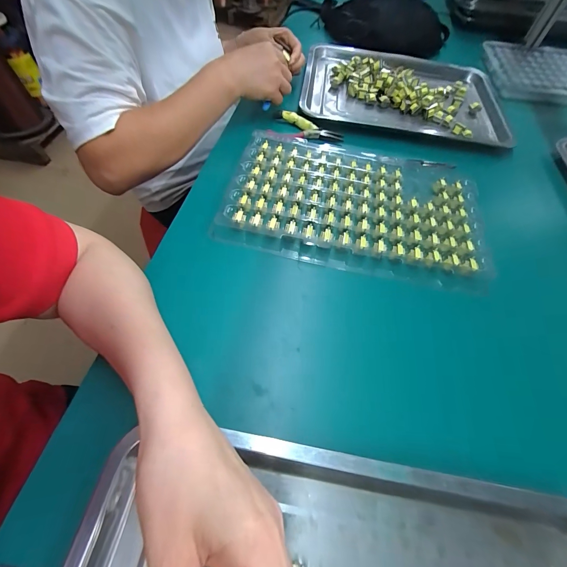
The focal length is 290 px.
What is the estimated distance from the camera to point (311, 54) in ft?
1.926

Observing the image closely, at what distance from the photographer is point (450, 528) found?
0.225 metres

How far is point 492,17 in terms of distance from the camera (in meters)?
0.738

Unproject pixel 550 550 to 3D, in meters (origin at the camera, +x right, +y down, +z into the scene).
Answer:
(0.205, 0.205, 0.221)

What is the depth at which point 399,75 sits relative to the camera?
54.3 centimetres

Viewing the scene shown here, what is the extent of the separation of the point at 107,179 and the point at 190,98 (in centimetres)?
15.9

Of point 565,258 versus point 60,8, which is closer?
point 60,8

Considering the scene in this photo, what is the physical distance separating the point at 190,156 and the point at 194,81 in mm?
176

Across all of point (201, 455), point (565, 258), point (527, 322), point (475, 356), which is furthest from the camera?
point (475, 356)

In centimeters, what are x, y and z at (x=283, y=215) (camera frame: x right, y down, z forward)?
(0.0, -8.5, 36.1)

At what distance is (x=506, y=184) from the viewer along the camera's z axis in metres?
0.633

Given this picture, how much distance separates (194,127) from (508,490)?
1.692 ft

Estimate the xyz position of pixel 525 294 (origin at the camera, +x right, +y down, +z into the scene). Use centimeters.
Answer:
(59.3, 2.6, 70.4)

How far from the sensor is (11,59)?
1.297 meters

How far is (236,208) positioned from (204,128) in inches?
5.86

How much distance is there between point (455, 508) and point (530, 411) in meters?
0.689

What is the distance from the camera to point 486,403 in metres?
0.783

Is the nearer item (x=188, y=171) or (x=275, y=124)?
(x=275, y=124)

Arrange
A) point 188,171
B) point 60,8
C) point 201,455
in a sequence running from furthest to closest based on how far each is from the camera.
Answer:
point 188,171 > point 60,8 > point 201,455

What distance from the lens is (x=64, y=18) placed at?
32.3cm

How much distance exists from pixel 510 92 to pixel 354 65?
1.084ft

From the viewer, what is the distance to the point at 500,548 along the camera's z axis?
0.728 feet

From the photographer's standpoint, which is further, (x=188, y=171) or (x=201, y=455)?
(x=188, y=171)
